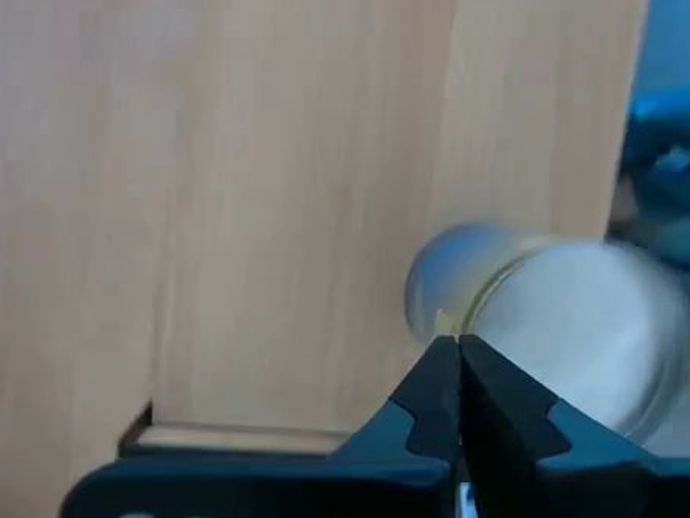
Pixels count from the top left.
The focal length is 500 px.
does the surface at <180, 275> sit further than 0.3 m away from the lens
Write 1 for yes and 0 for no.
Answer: 0
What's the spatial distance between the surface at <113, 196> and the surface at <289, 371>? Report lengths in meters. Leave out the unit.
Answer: 0.207
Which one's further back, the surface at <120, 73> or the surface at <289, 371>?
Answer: surface at <120, 73>
